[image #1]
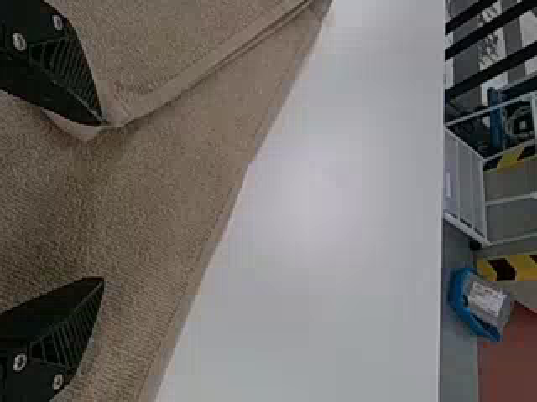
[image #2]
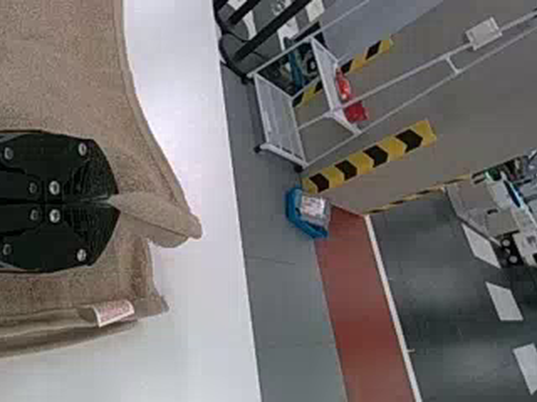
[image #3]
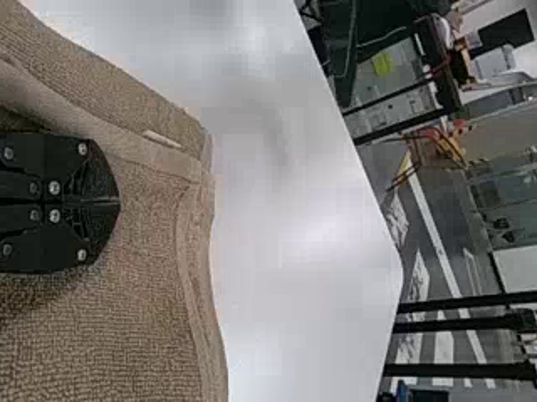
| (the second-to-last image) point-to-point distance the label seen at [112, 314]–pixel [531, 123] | 234.0 cm. |
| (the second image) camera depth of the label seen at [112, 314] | 24.9 cm. |
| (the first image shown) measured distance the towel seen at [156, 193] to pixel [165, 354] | 9.4 cm. |
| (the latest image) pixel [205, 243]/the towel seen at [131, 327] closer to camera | The towel seen at [131, 327]. |
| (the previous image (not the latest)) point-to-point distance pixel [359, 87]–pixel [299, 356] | 158.5 cm. |
